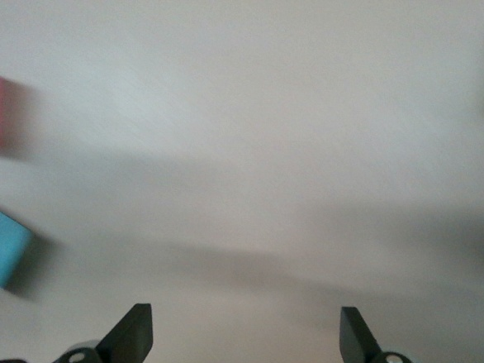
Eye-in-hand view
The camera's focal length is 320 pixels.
1. Does the light blue block near (15, 237) lie on the left-hand or right-hand side of the gripper?
It's left for the light blue block near (15, 237).
2. Figure out if the end effector must move up or down in its own image frame to point at the light blue block near (15, 237).
Needs to go up.
